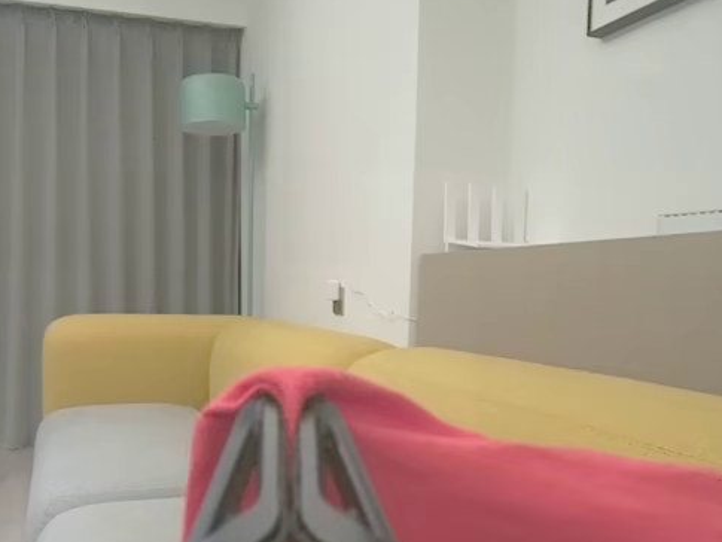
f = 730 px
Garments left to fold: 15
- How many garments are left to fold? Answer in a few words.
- 15 garments
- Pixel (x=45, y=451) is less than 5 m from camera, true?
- yep
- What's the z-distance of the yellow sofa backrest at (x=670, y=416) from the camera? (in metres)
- The camera is 0.8 m from the yellow sofa backrest at (x=670, y=416).
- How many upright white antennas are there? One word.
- Four
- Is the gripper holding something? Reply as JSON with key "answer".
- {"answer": "yes"}
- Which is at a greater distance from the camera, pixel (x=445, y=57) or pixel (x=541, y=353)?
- Pixel (x=445, y=57) is deeper.
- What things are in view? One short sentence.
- A yellow and light grey sofa, a red cloth, a gripper, a green lamp, a grey curtain, a white router and part of a picture frame are in view.
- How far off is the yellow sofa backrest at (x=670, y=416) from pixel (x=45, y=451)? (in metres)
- Roughly 1.7 m.
